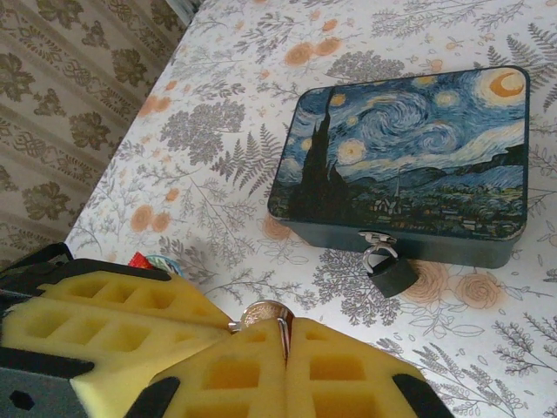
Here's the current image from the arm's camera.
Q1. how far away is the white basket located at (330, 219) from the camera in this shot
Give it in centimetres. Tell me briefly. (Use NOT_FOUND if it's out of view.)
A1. NOT_FOUND

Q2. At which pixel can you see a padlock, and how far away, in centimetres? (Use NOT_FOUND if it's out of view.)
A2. (389, 272), 25.9 cm

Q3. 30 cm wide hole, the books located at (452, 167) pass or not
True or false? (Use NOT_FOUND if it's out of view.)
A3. NOT_FOUND

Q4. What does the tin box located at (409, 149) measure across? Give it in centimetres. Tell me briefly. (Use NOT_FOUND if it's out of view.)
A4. About 17.6 cm, judging by the image.

